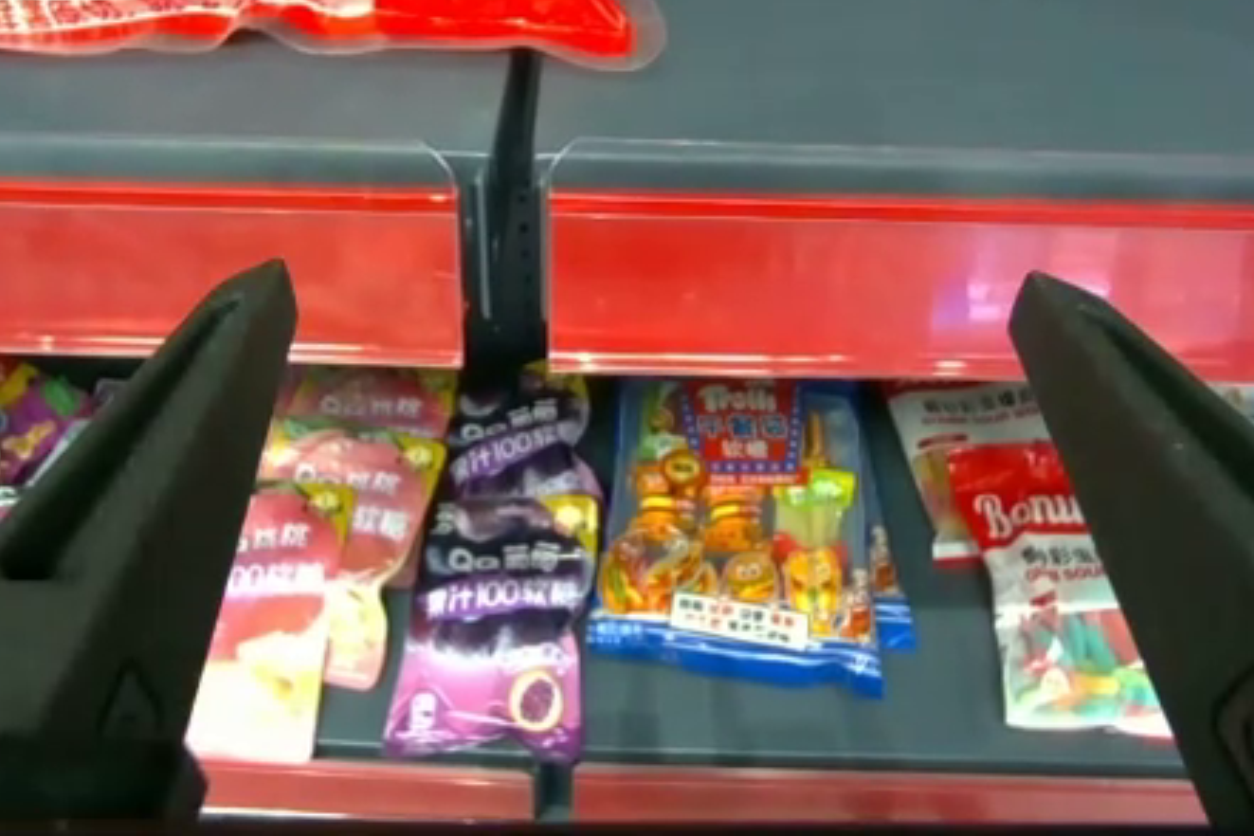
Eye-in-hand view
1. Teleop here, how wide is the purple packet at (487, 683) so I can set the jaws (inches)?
4.0 inches.
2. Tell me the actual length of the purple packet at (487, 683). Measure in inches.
5.9 inches.
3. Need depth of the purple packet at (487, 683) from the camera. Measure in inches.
21.8 inches.
